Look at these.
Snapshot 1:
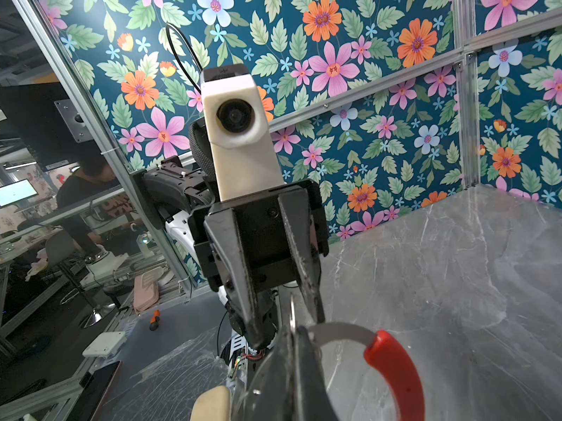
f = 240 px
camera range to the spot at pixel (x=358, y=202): 804 mm.
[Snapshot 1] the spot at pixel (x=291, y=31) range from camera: 613 mm.
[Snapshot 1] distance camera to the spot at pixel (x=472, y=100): 686 mm.
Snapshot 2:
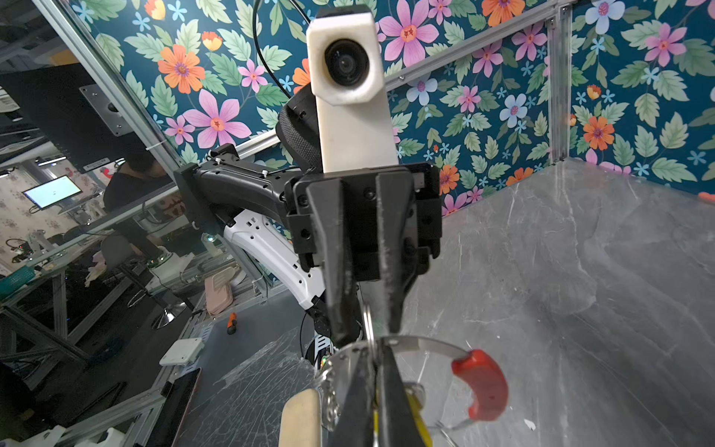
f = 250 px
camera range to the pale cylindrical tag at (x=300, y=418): 398 mm.
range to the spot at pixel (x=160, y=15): 509 mm.
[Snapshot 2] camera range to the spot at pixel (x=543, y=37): 675 mm.
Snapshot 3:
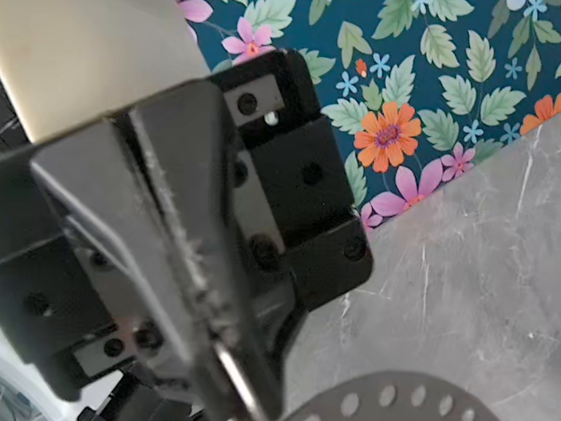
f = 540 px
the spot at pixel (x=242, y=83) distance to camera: 159 mm.
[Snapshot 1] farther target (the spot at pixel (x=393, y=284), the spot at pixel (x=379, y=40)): The spot at pixel (x=379, y=40).
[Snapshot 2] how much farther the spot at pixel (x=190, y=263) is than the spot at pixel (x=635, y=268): 686 mm.
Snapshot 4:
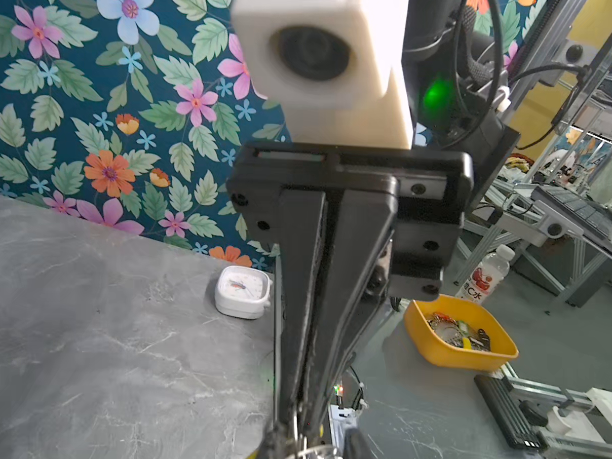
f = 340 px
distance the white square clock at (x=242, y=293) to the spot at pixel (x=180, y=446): 245 mm.
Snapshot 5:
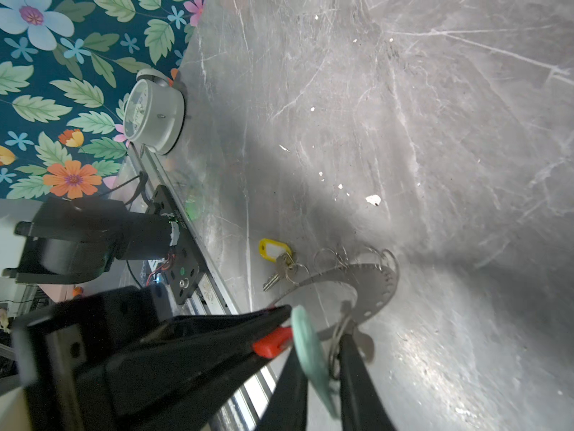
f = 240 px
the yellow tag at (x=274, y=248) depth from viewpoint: 267 mm.
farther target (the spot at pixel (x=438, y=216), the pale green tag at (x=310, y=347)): The spot at pixel (x=438, y=216).
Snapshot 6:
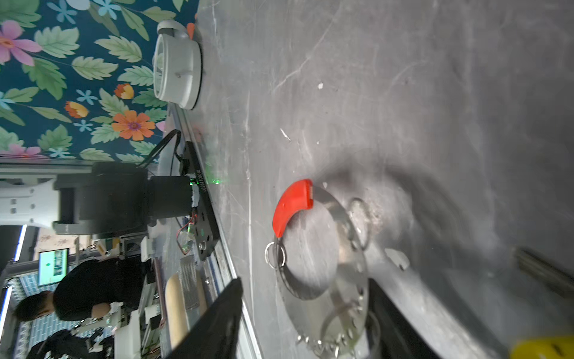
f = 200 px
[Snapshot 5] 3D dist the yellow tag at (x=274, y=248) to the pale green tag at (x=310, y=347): 189 mm.
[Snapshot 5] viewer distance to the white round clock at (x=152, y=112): 422 mm.
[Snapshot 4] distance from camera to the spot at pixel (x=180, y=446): 388 mm.
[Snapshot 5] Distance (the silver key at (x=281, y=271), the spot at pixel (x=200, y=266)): 140 mm.
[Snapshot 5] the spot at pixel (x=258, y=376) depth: 73 mm.
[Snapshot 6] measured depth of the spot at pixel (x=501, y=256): 82 mm.
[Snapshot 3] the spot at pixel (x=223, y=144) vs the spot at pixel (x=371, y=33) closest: The spot at pixel (x=223, y=144).
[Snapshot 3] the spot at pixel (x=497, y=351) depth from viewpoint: 470 mm.
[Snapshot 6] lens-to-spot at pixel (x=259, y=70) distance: 215 mm.
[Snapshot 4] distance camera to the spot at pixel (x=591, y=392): 752 mm.
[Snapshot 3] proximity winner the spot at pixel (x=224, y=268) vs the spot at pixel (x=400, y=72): The spot at pixel (x=224, y=268).
